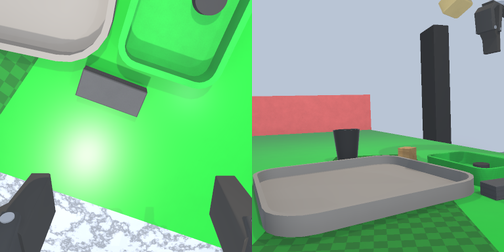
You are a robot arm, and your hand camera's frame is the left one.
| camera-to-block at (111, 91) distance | 29.1 centimeters |
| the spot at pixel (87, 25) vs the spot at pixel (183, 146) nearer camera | The spot at pixel (87, 25) |
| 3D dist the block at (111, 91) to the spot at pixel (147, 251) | 159.4 centimeters |
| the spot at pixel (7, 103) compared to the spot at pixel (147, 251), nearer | The spot at pixel (7, 103) |
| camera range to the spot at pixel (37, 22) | 27.9 centimeters |
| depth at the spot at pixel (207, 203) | 38.0 centimeters |
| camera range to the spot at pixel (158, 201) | 38.1 centimeters |
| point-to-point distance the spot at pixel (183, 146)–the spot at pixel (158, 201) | 9.5 centimeters |
